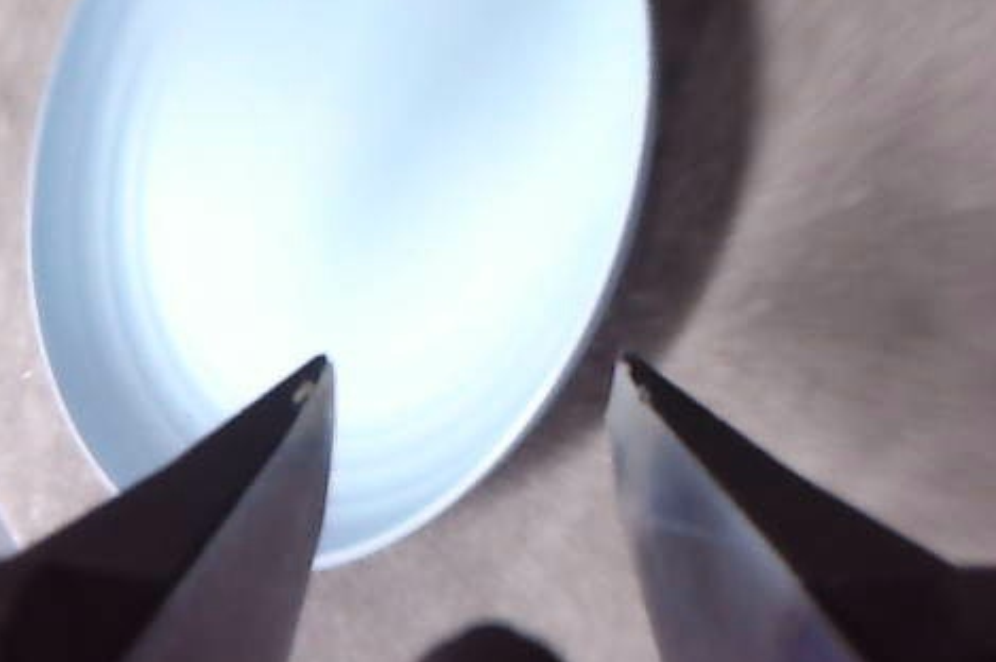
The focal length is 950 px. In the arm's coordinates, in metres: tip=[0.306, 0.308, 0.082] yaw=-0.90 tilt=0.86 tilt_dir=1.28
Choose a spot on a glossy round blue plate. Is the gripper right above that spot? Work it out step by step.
Glossy round blue plate: pixel (355, 134)
Going straight down, the gripper lands at: (674, 415)
Offset right in the picture ~ -0.081 m
Offset up in the picture ~ 0.073 m
Picture right, in the arm's axes = (cos(yaw), sin(yaw)) = (cos(-0.90), sin(-0.90)) = (0.622, -0.783)
Picture up, in the arm's axes = (-sin(yaw), cos(yaw)) = (0.783, 0.622)
Move = offset right * picture right + offset up * picture up = -0.081 * (0.622, -0.783) + 0.073 * (0.783, 0.622) = (0.007, 0.109) m
New position = tip + move = (0.306, 0.308) + (0.007, 0.109) = (0.313, 0.417) m
Distance to move = sqrt(0.007**2 + 0.109**2) = 0.109 m
Lined up (within 0.02 m)? 0.109 >= 0.02, so no
